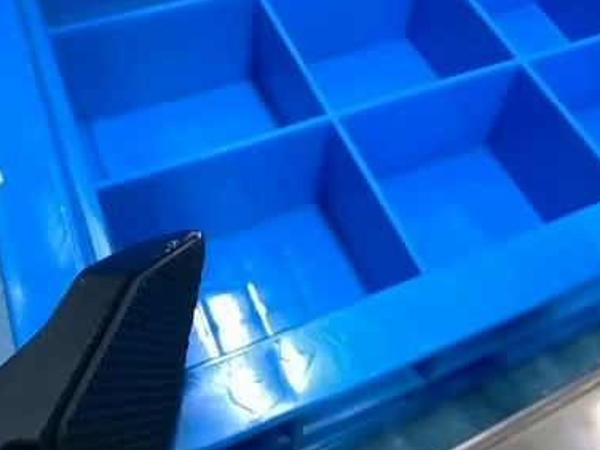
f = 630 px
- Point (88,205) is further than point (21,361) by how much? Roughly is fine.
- 2 inches.
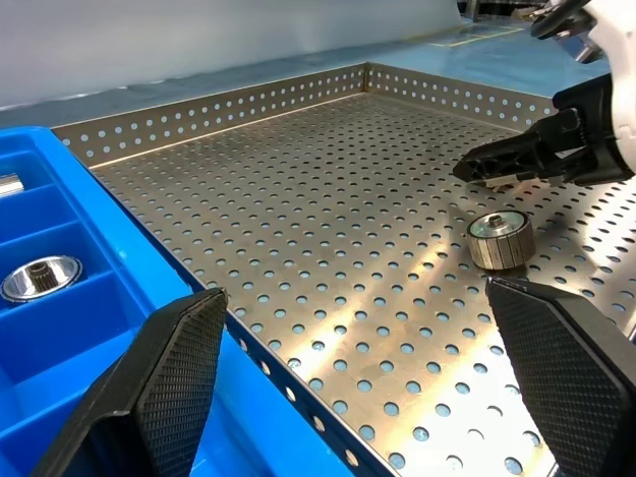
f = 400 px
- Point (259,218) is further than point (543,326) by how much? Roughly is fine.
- 10 inches.
